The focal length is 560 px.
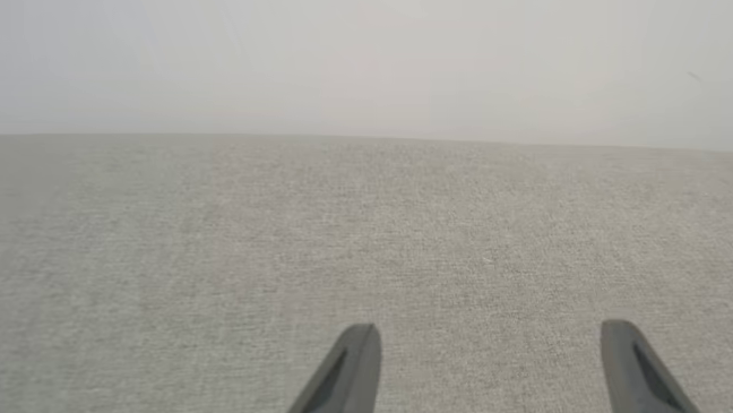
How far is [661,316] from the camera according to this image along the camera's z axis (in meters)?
0.217

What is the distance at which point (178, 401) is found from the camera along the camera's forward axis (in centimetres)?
20.0

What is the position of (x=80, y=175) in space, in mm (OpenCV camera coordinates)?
(-153, -16, 348)

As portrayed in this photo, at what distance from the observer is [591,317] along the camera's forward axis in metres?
0.219

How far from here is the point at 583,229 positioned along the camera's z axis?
0.914 ft

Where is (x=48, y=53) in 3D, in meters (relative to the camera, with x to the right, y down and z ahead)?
(-0.249, -0.122, 0.518)

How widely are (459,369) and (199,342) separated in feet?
0.318

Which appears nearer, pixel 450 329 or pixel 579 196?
pixel 450 329

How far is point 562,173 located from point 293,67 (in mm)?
281

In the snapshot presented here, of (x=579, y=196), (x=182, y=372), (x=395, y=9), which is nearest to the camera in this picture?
(x=182, y=372)

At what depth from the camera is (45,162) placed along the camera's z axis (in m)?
0.368

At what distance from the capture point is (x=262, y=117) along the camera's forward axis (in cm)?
54.9

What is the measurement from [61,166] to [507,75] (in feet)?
1.217

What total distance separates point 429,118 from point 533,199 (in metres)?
0.265

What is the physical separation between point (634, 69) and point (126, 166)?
0.465m

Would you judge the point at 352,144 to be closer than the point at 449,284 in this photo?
No

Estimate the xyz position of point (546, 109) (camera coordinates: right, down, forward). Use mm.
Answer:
(186, -103, 560)

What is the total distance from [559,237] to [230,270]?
155 millimetres

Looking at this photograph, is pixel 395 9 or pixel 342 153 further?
pixel 395 9

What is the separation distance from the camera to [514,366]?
20.0 cm

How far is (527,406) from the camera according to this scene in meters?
0.183

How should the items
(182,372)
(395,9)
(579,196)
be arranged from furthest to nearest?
(395,9) > (579,196) > (182,372)

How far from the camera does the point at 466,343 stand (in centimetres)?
21.1
